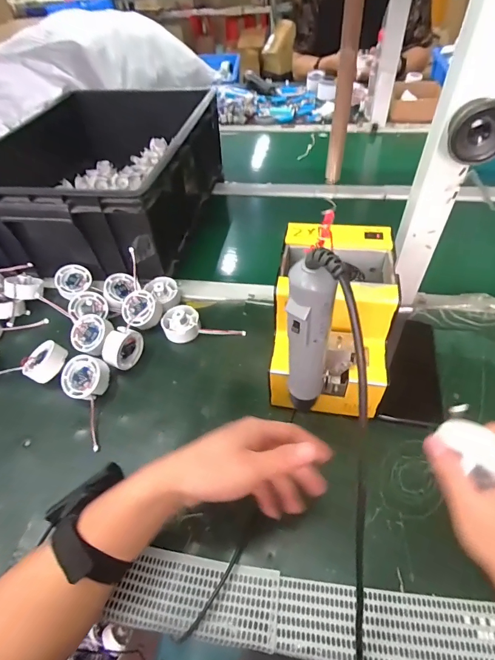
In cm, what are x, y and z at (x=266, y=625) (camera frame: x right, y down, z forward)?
(1.6, 25.2, 30.9)

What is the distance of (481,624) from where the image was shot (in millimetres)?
303

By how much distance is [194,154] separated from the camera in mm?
699

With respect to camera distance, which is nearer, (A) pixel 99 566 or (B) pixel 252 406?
(A) pixel 99 566

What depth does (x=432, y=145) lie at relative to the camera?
37.7 cm

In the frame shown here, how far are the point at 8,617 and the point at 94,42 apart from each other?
109.2 centimetres

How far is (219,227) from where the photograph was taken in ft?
2.79

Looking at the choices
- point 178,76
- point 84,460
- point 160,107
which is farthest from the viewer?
point 178,76

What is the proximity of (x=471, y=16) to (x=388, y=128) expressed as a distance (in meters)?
0.76

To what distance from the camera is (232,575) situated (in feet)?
1.10

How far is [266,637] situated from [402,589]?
12.5cm

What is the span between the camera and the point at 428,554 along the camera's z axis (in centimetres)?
34.6

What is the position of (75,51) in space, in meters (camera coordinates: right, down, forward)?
(-0.398, -0.643, 0.841)

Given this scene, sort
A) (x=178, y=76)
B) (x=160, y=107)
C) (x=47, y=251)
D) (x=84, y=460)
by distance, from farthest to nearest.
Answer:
1. (x=178, y=76)
2. (x=160, y=107)
3. (x=47, y=251)
4. (x=84, y=460)

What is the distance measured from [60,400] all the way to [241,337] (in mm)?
257

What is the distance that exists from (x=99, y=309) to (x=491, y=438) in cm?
51.4

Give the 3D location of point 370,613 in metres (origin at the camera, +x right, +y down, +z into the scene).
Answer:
(0.105, 0.241, 0.308)

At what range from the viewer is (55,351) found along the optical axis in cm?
48.5

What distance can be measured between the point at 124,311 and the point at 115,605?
363mm

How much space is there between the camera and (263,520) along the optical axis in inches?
14.59

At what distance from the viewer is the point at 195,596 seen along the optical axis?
32.6cm

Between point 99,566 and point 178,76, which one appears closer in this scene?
point 99,566

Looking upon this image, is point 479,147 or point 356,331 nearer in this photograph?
point 356,331
